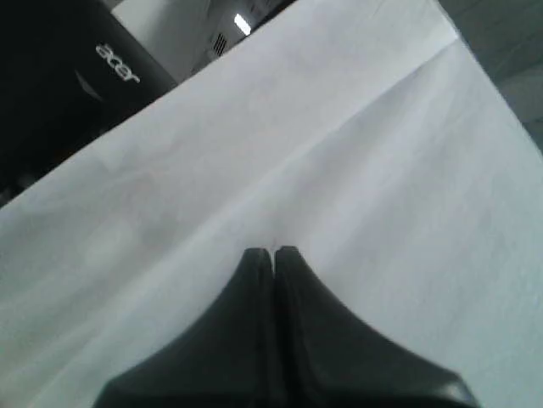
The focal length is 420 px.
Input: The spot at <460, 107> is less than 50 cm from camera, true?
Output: No.
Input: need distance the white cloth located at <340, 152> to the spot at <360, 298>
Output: 27.6 cm.
